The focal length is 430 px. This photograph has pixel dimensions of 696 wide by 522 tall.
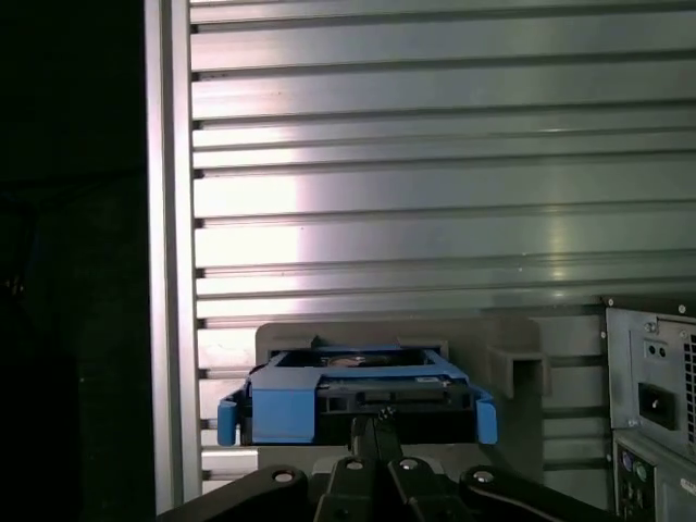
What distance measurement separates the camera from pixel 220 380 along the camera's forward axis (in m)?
0.34

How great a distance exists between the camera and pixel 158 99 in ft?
1.13

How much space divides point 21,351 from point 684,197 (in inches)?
56.14

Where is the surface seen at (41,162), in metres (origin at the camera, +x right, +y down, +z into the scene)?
(-0.843, -0.284, 1.169)

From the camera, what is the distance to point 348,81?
34.2 cm

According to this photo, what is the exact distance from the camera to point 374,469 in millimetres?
109

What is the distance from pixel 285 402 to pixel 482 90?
0.938 ft

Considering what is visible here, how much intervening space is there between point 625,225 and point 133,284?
45.03 inches

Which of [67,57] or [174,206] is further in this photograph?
[67,57]

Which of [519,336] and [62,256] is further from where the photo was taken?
[62,256]

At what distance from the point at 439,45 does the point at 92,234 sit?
1123 mm

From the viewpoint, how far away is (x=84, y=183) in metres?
1.16

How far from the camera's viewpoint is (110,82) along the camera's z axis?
1.17 metres

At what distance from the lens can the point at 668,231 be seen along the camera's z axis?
0.33 m

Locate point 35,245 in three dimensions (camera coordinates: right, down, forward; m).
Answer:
(-0.853, -0.056, 1.160)

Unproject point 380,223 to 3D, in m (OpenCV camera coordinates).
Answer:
(0.025, -0.033, 0.339)

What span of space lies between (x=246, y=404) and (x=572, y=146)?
31.0cm

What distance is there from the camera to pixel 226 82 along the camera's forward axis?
1.132 ft

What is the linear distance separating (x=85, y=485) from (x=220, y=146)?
121.1 centimetres

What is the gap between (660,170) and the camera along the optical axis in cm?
33.5

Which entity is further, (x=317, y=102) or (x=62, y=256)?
(x=62, y=256)
